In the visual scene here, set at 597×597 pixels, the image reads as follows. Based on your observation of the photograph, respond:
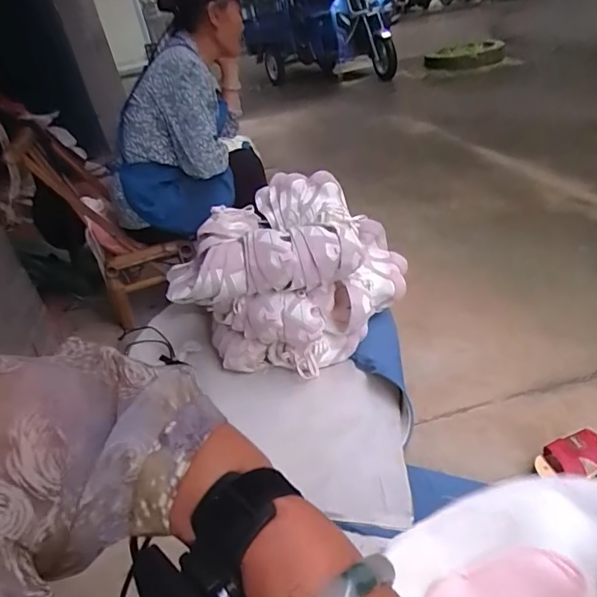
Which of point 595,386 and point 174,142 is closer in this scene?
point 595,386

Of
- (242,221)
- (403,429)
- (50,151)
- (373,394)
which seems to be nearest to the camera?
(403,429)

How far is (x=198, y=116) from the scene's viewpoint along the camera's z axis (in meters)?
1.279

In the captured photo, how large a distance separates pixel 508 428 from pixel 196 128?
1040mm

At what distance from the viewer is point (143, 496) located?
0.251 m

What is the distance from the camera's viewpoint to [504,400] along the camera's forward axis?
1.088 m

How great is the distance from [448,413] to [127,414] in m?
0.953

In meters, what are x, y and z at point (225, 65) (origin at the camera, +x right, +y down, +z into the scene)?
(-0.208, -0.658, 1.423)

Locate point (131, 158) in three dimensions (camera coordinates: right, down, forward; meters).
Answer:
(-0.458, -0.381, 1.364)

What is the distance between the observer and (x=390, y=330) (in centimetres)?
129.4

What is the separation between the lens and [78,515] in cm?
24.5

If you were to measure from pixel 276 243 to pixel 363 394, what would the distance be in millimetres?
403

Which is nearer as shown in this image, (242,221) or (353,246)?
(353,246)

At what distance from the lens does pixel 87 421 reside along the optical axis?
9.91 inches

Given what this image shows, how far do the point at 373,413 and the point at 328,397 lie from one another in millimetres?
143

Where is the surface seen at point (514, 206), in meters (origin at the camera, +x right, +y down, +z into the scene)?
(0.811, -0.345, 1.848)

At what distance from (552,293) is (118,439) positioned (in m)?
1.709

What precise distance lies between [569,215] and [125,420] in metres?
1.923

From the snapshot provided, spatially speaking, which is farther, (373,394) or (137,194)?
(137,194)

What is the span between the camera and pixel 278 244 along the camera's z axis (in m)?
1.067

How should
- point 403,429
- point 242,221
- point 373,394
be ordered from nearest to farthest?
1. point 403,429
2. point 373,394
3. point 242,221

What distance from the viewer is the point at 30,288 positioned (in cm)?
124.2

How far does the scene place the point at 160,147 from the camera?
131.9 cm
